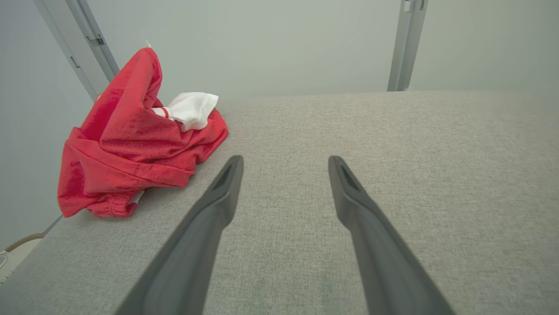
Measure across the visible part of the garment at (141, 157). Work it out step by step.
Physical span ≈ 12.8 cm
Edge pixels: (89, 113), (177, 187)
Apparent span = √((177 - 89)² + (187 - 113)²) = 115 px
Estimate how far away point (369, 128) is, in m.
0.28
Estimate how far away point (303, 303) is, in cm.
14.4
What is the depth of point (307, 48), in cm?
62.0
